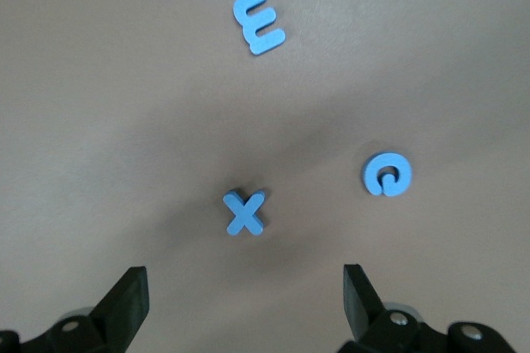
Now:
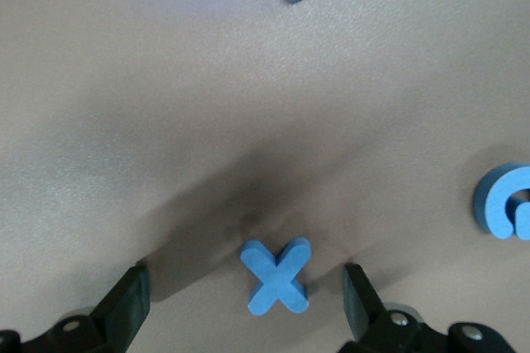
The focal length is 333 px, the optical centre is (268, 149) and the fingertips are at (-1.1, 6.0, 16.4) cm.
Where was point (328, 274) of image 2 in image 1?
[275, 213]
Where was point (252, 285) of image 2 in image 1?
[230, 218]
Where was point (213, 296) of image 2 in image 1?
[206, 222]
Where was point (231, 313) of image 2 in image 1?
[217, 234]
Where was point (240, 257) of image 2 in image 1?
[223, 199]
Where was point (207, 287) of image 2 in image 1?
[203, 217]
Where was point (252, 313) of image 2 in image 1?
[229, 233]
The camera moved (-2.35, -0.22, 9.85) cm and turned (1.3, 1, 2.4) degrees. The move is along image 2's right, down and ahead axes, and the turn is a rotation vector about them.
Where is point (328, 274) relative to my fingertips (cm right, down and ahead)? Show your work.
Same point in image 1: (275, 213)
Lens distortion: small
With the camera's turn undone = (275, 213) rotated by (-1.3, -1, -2.4) degrees = (272, 221)
Shift in x = 272 - 328 = -56 px
Pixels from centre = 272 - 268 = 4 px
Depth = (focal length * move right - pixels from centre * move ahead) / shift = (333 * (-2.35) - 4 * 9.85) / (-56) = (-782.55 - 39.4) / (-56) = -821.95 / (-56) = 14.7 cm
Right of the camera = (x - centre x) * depth / focal length = (328 - 268) * 14.7 / 333 = 2.6 cm
Down from the camera = (y - centre y) * depth / focal length = (274 - 149) * 14.7 / 333 = 5.5 cm
Offset = (right, down, depth) - fingertips = (2.6, 5.5, 14.7) - (-1.1, 6.0, 16.4) = (3.7, -0.5, -1.7) cm
If I closed now, would that point be between the fingertips? maybe
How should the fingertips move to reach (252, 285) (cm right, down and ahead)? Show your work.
Same point in image 1: (230, 218)
Lens distortion: small
With the camera's turn undone = (230, 218) rotated by (-1.3, -1, -2.4) degrees = (227, 228)
Shift in y = 228 - 285 = -57 px
Pixels from centre = 228 - 149 = 79 px
Depth = (focal length * move down - pixels from centre * move ahead) / shift = (333 * (-0.22) - 79 * 9.85) / (-57) = (-73.26 - 778.15) / (-57) = -851.41 / (-57) = 14.9 cm
Right of the camera = (x - centre x) * depth / focal length = (252 - 268) * 14.9 / 333 = -0.7 cm
Down from the camera = (y - centre y) * depth / focal length = (285 - 149) * 14.9 / 333 = 6.1 cm
Offset = (right, down, depth) - fingertips = (-0.7, 6.1, 14.9) - (-1.1, 6.0, 16.4) = (0.4, 0.1, -1.5) cm
If I closed now, would that point be between the fingertips? yes
